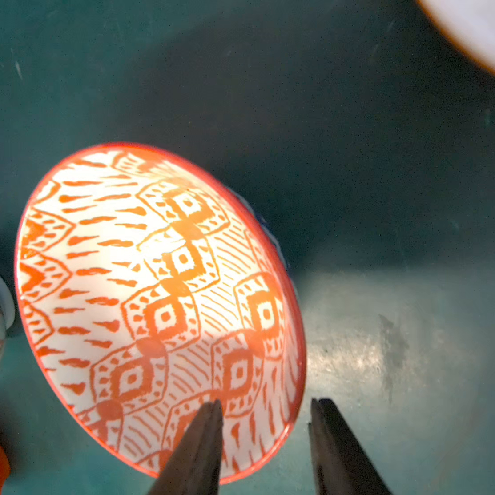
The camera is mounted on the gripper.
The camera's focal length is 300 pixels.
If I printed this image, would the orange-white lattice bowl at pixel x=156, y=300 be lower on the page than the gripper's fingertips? No.
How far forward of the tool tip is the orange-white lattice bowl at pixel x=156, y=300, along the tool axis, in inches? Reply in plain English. The axial distance from the jaws to the orange-white lattice bowl at pixel x=156, y=300 is 2.1in.
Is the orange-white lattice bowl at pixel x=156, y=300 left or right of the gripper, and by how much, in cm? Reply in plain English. The TCP must translate sideways to align with the orange-white lattice bowl at pixel x=156, y=300, by 5.2cm left.
